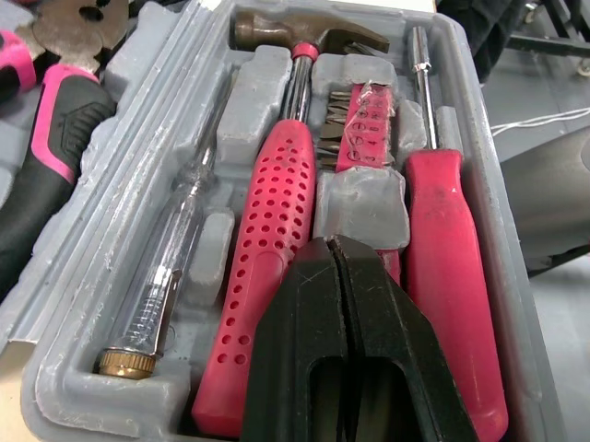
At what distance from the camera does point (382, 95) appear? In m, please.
Roughly 0.147 meters.
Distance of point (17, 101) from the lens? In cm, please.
Roughly 13.3 centimeters.
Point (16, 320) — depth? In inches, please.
Roughly 3.5 inches.
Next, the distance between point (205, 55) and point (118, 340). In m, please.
Roughly 0.119 meters.
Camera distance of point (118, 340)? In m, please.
Roughly 0.091 meters.
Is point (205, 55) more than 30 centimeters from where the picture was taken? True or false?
False.
